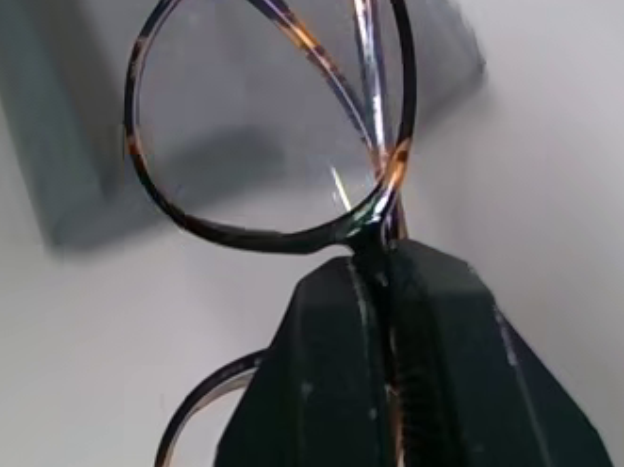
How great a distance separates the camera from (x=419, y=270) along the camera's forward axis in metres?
0.086

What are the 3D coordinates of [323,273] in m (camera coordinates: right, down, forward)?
(0.001, 0.005, 0.088)

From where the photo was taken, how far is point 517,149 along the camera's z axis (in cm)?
22.8

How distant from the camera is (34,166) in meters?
0.195

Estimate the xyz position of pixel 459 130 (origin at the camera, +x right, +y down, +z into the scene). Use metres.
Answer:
(0.045, -0.031, 0.225)

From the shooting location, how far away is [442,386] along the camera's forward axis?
0.226 feet

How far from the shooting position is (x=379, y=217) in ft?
0.344

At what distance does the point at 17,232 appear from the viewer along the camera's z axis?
0.615ft

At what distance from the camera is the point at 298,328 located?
3.03 inches

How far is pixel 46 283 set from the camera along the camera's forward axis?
7.19 inches

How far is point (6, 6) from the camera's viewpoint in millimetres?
215

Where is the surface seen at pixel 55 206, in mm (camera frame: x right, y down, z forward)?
(-66, -7, 191)
